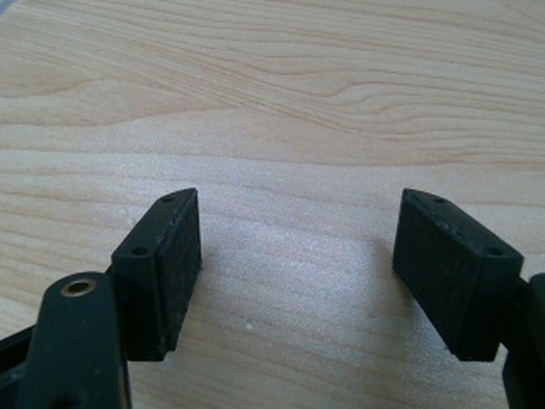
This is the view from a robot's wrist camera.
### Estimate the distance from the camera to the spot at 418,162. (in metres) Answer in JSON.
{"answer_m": 0.127}

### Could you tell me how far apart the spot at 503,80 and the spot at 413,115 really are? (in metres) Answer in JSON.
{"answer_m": 0.043}

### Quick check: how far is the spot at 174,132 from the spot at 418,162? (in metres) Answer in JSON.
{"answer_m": 0.086}

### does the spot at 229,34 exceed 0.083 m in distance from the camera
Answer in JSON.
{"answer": true}

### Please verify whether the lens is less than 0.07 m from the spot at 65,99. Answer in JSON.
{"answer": false}

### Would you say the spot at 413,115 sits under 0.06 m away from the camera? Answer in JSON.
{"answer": false}

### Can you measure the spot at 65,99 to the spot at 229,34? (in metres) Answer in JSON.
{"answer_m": 0.071}

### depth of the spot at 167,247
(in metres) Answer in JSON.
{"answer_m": 0.070}

